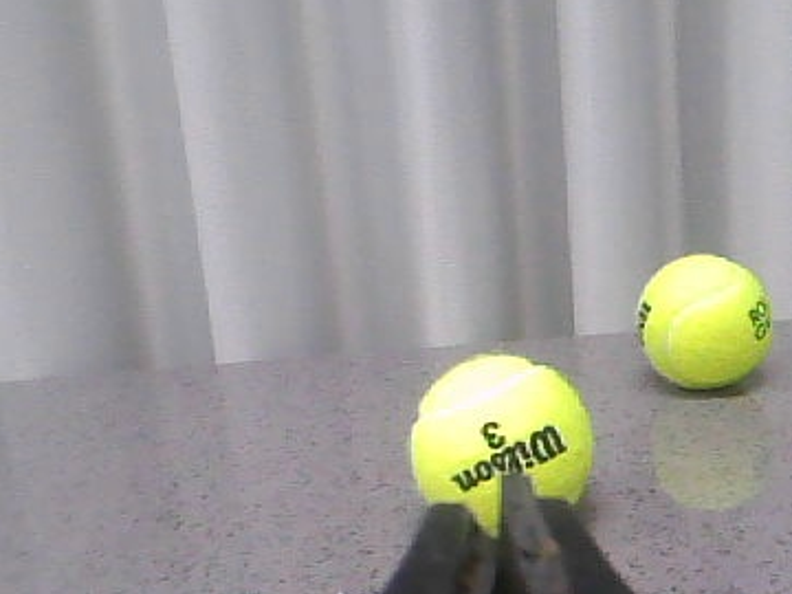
How broad is the tennis ball @ (702, 309)?
A: 3 centimeters
B: 1 centimeter
C: 2 centimeters
D: 6 centimeters
D
Which is closer: the tennis ball @ (702, 309), the yellow ball @ (498, 416)?
A: the yellow ball
B: the tennis ball
A
